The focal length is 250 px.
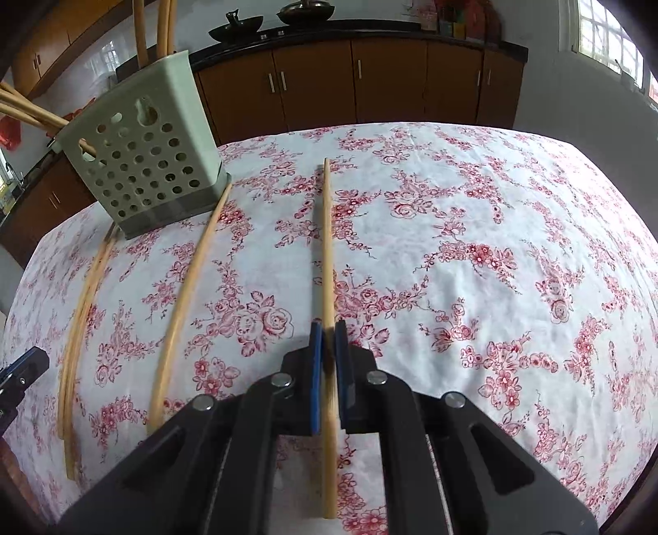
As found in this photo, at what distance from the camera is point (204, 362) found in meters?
0.128

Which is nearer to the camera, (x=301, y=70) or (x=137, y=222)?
(x=137, y=222)

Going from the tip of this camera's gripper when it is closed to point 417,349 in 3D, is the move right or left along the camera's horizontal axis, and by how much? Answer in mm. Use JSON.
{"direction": "right", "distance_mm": 46}

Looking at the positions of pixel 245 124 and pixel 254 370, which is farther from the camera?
pixel 245 124

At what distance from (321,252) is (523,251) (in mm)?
156

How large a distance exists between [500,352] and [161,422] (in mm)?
200

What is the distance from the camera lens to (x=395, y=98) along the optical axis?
44.59 inches

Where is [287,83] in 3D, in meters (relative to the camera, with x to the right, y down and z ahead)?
(-0.204, -0.925, 1.008)

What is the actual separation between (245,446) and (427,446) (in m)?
0.043

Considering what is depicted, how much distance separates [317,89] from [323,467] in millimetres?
1399

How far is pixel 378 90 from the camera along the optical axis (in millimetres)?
1092

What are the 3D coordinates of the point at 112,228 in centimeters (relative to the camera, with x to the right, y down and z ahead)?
(-26.5, -4.9, 22.5)

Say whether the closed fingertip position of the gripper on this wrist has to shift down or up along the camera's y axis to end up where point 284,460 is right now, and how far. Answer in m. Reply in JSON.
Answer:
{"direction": "down", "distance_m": 0.056}

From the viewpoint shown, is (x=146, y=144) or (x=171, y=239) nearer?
(x=146, y=144)

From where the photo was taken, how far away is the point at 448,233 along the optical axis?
6.72 inches

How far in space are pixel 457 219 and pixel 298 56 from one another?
4.073ft

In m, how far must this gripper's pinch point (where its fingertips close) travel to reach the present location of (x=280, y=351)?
0.028

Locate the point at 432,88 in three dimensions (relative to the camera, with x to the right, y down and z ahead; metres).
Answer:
(0.591, -1.020, 1.072)

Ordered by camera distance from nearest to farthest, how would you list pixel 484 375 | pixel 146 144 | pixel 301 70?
1. pixel 484 375
2. pixel 146 144
3. pixel 301 70

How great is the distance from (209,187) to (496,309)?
0.787ft

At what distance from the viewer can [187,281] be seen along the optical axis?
16.1 cm

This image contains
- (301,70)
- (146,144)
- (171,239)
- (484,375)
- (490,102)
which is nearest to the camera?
(484,375)

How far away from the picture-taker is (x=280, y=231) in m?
0.186

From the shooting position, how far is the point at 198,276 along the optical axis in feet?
0.547

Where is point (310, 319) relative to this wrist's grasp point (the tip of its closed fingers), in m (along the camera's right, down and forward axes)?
(-0.011, -0.008, 0.011)

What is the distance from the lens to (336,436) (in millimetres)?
101

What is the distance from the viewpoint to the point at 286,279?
15.9 centimetres
